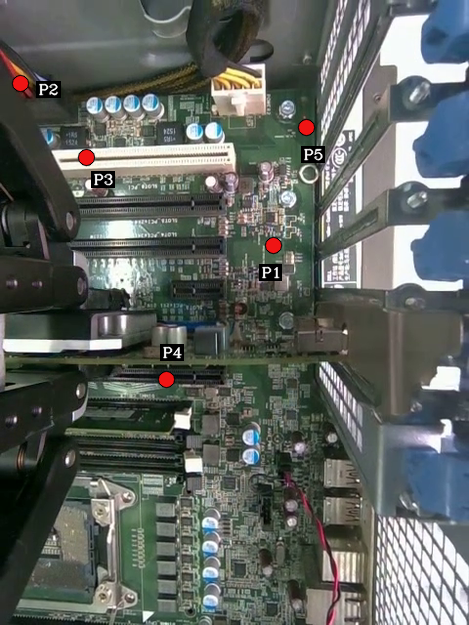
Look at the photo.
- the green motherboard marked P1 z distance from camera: 19 cm
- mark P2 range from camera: 16 cm
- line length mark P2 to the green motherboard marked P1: 13 cm
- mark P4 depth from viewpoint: 19 cm
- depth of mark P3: 18 cm
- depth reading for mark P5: 18 cm
